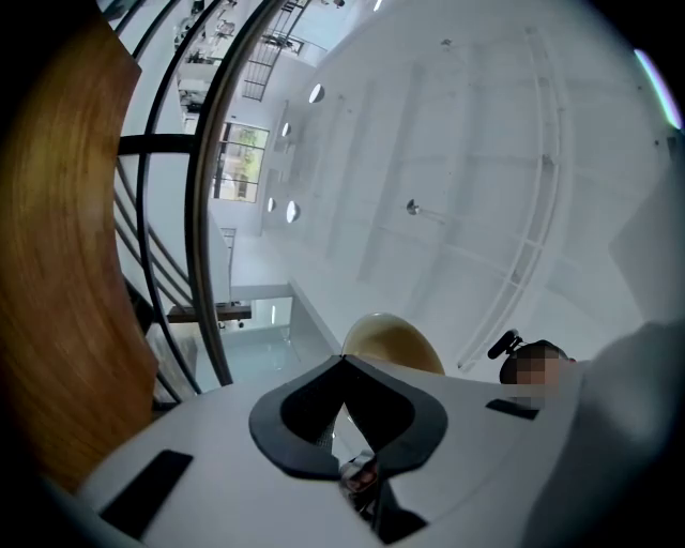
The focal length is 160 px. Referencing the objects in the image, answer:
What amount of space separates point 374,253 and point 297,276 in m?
1.73

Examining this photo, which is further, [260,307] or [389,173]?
[260,307]

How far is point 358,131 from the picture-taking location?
354.6cm

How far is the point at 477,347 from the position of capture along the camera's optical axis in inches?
63.12

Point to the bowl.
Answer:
(391, 345)

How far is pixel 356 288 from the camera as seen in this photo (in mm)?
3387

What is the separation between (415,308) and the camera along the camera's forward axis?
2.58m

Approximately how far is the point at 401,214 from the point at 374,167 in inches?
58.72

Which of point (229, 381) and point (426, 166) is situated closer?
point (229, 381)

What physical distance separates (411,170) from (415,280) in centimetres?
208.6

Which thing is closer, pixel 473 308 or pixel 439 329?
pixel 473 308

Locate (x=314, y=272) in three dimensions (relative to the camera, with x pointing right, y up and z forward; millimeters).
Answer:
(-596, 44, 3680)

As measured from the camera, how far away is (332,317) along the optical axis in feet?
7.79

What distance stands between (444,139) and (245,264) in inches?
193.39

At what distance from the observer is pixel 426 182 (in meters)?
2.38

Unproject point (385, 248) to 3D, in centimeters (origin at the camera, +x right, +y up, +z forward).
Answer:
(92.9, 51.7, 317.2)

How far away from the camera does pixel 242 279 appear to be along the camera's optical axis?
3.08m

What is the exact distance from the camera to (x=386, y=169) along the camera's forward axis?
302.5cm
